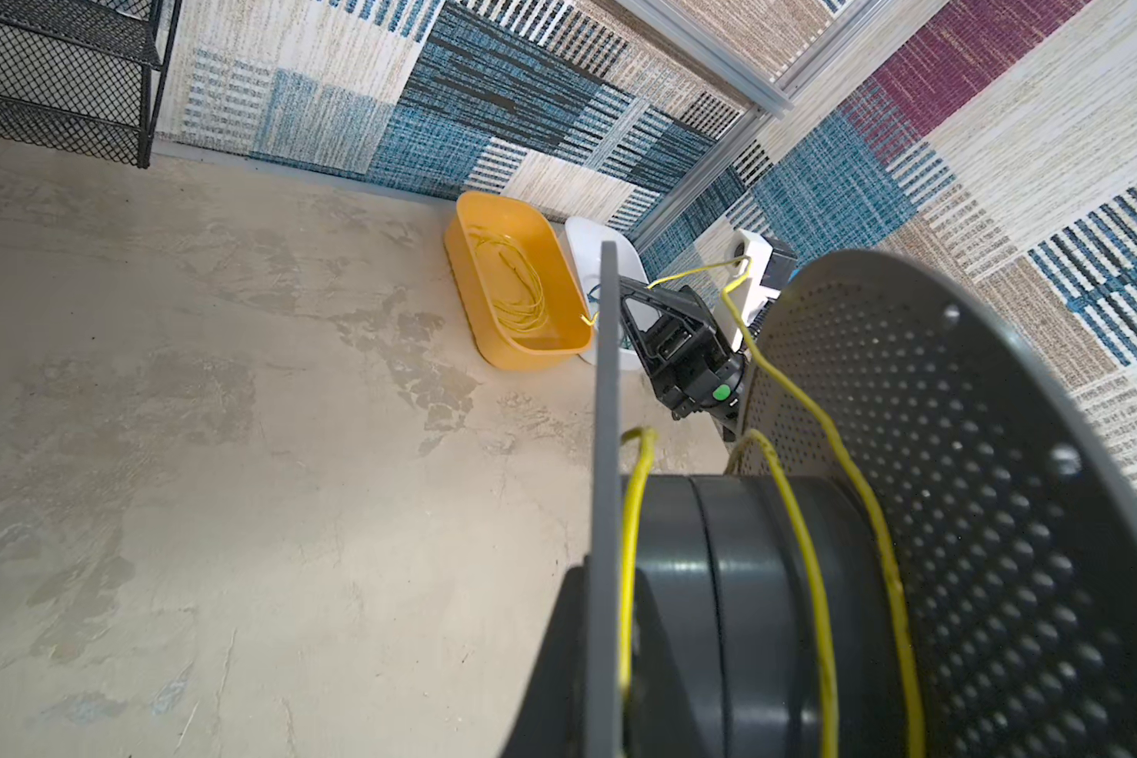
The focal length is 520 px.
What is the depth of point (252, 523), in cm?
41.2
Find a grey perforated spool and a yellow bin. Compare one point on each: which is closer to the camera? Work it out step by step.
Grey perforated spool: pixel (1088, 717), depth ≈ 6.3 cm
Yellow bin: pixel (498, 233), depth ≈ 78.3 cm
Compare the depths: 6.3 < 78.3
Answer: grey perforated spool
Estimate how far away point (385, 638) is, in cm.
42.8
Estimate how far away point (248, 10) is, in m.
0.502
